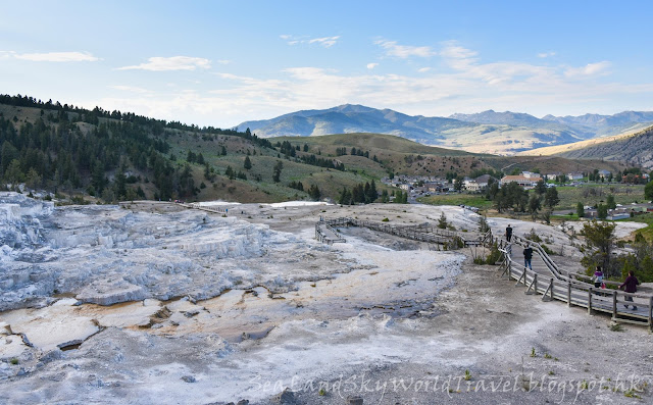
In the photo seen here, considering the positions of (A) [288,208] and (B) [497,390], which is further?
(A) [288,208]

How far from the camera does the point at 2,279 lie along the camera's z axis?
23.2 metres

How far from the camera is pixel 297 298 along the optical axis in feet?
76.3

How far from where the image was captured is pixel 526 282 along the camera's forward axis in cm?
2352

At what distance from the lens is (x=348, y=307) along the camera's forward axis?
21266 millimetres

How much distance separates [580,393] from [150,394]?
10874 mm

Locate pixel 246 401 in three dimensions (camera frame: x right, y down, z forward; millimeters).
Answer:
(-1957, 4863, 11445)

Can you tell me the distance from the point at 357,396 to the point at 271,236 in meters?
28.3

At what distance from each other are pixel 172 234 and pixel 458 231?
98.7 feet

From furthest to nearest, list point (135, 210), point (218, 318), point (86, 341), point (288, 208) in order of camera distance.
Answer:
point (288, 208)
point (135, 210)
point (218, 318)
point (86, 341)

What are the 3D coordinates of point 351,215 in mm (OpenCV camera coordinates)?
(3159, 1676, 59188)

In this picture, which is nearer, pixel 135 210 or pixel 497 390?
pixel 497 390

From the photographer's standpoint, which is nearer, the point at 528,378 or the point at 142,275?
the point at 528,378

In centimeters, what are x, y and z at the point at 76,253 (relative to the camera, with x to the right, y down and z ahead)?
(-1553, 316, 2903)

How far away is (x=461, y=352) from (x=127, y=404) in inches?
388

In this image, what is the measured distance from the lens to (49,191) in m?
64.7

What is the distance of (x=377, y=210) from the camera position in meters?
65.4

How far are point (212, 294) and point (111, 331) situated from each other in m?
7.46

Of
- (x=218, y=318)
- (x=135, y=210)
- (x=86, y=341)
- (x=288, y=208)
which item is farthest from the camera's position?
(x=288, y=208)

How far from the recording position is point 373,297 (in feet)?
75.8

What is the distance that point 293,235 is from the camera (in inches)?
1635

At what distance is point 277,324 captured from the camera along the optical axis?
18.7 metres

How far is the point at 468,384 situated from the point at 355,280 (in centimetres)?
1438
